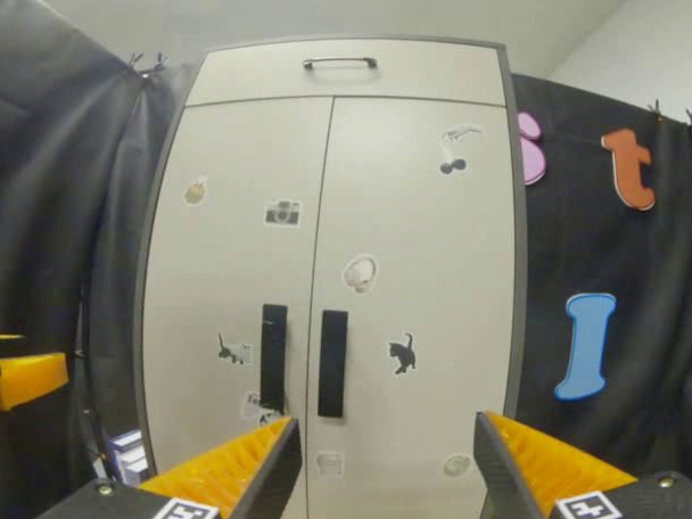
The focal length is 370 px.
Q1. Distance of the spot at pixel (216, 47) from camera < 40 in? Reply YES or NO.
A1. YES

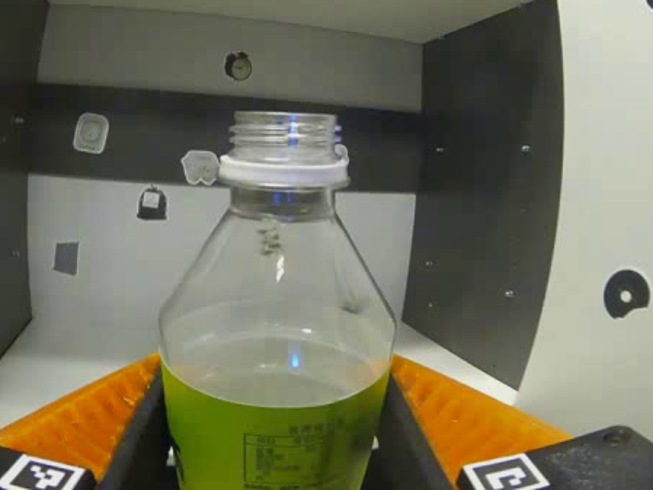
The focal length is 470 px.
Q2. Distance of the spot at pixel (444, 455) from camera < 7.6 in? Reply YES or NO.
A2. YES

